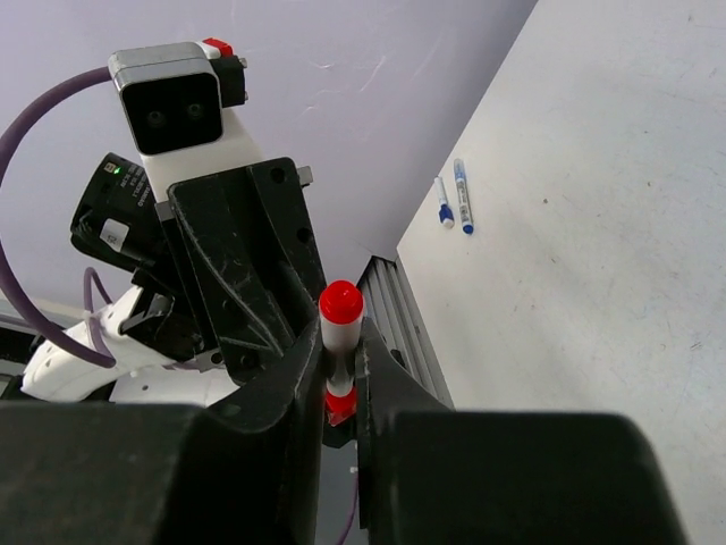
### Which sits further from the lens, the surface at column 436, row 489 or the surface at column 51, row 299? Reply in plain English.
The surface at column 51, row 299, by depth.

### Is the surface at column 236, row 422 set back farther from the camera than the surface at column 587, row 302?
No.

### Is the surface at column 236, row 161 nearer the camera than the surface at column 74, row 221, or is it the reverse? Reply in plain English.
It looks like the surface at column 236, row 161 is nearer.

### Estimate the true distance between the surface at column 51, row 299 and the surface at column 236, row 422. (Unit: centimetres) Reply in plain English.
Straight line: 79.9cm.

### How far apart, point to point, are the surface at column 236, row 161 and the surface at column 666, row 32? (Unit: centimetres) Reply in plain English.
They're about 35.9cm apart.

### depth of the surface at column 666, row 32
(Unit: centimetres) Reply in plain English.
About 35.2cm.

